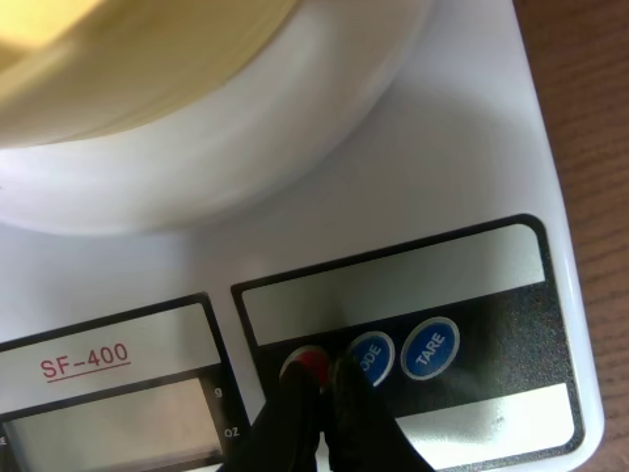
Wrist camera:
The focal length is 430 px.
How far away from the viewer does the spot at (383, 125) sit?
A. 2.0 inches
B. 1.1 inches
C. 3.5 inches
C
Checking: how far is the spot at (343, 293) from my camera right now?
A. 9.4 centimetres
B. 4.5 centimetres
A
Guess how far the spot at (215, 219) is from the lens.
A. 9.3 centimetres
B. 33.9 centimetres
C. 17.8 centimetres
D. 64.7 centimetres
A
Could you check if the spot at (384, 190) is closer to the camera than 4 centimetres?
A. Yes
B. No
B
